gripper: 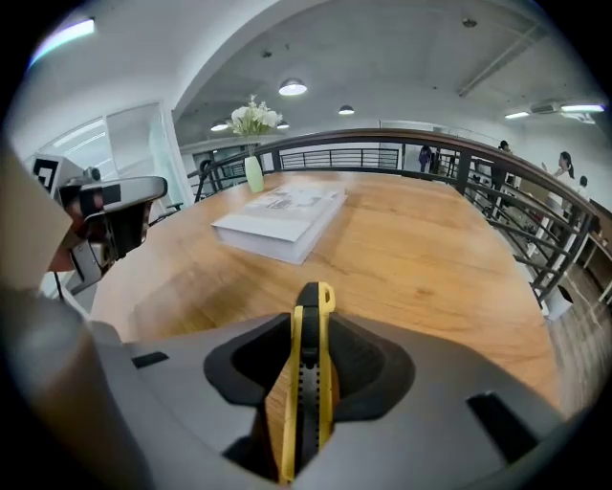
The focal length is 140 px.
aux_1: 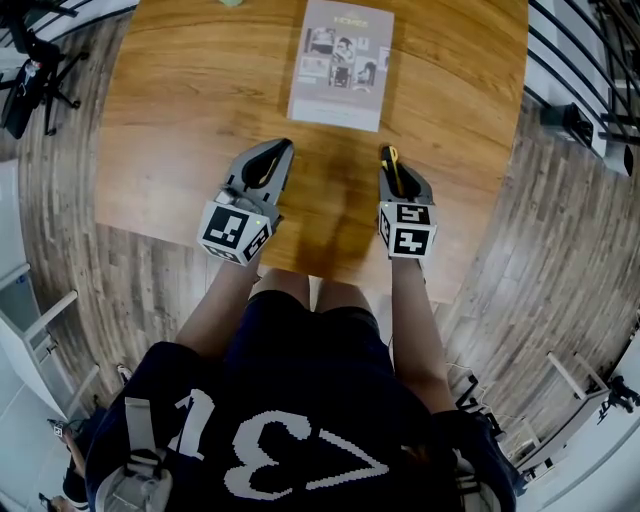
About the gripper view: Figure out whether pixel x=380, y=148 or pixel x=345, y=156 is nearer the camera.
pixel x=380, y=148
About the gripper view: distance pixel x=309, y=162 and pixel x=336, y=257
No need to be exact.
approximately 8.3 meters
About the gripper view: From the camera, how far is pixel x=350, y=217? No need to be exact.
approximately 0.3 meters
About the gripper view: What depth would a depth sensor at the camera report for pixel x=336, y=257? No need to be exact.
approximately 0.2 meters
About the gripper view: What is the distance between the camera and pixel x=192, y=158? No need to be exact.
approximately 3.9 meters
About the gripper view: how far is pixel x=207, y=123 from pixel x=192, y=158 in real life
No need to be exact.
approximately 1.3 meters
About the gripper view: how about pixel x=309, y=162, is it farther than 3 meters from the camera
yes
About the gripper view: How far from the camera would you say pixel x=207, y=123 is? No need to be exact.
approximately 3.4 meters
